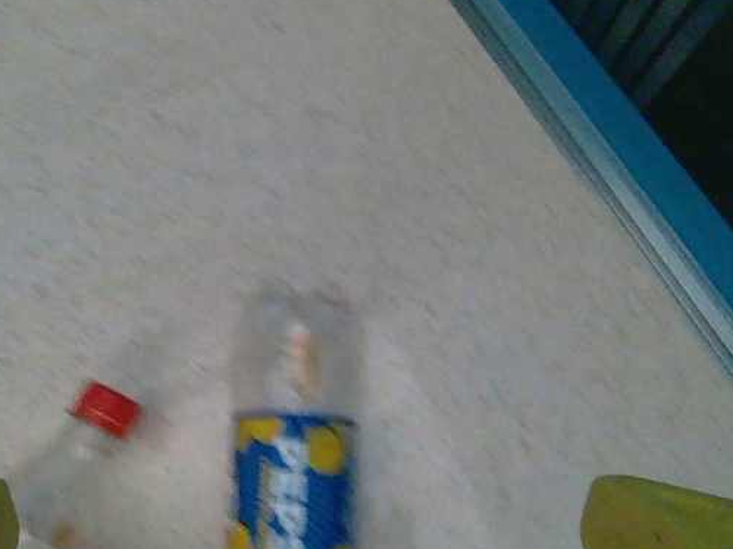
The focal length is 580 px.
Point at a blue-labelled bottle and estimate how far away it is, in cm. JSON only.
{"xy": [297, 355], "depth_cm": 30.8}
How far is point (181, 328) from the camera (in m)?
0.318
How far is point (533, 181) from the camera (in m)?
0.332
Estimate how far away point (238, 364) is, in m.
0.308
